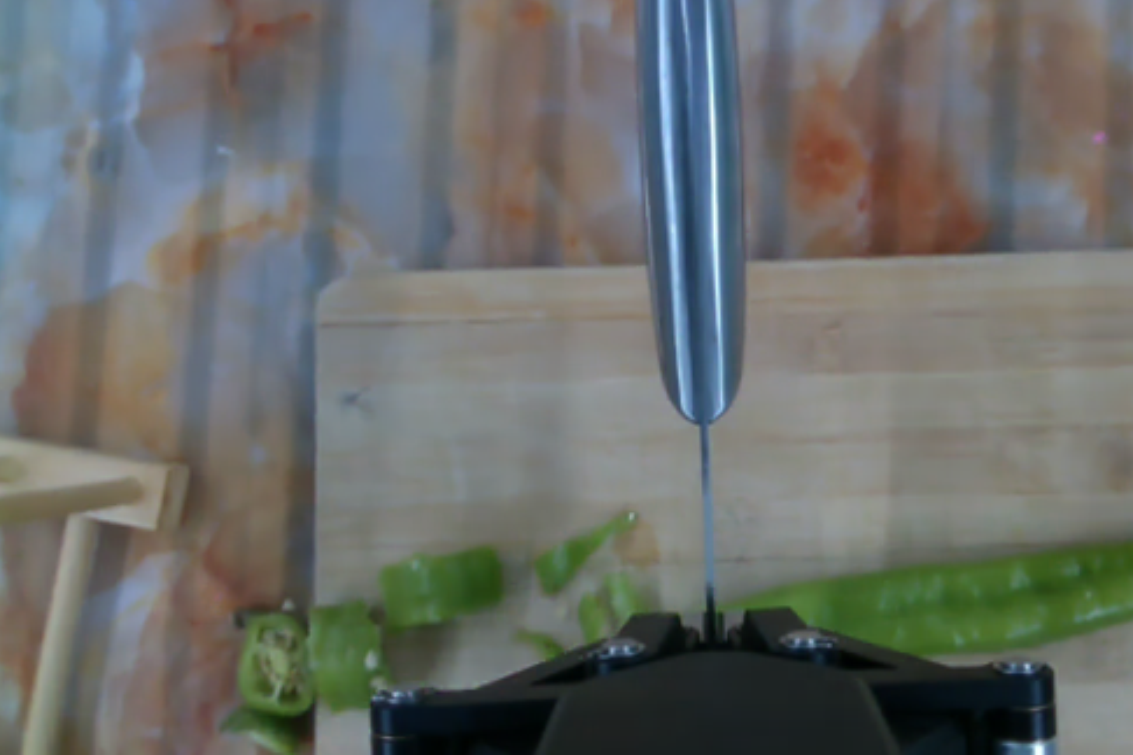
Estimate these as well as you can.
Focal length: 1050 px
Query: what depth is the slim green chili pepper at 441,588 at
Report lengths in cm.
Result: about 33.7cm
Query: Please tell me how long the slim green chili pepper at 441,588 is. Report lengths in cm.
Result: about 3.8cm
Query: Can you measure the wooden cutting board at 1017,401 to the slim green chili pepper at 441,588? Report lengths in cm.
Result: about 19.7cm
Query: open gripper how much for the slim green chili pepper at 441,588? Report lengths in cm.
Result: about 2.1cm
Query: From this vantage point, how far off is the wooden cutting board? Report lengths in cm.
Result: about 34.8cm
